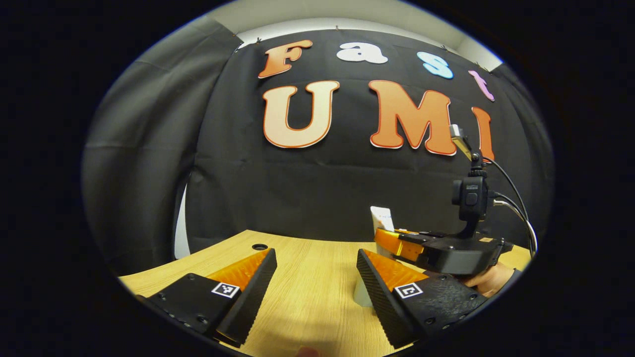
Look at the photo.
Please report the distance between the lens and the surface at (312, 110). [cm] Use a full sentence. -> The camera is separated from the surface at (312, 110) by 56 centimeters.
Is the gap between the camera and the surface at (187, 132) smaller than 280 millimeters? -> No.
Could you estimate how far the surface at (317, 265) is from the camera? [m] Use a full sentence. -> The z-distance from the camera to the surface at (317, 265) is 0.41 meters.
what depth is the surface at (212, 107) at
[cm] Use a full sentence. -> The estimated depth of the surface at (212, 107) from the camera is 54 centimeters.
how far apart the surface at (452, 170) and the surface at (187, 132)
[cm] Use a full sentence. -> As the crow flies, the surface at (452, 170) to the surface at (187, 132) is 112 centimeters.
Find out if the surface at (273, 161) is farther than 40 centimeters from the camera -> Yes.
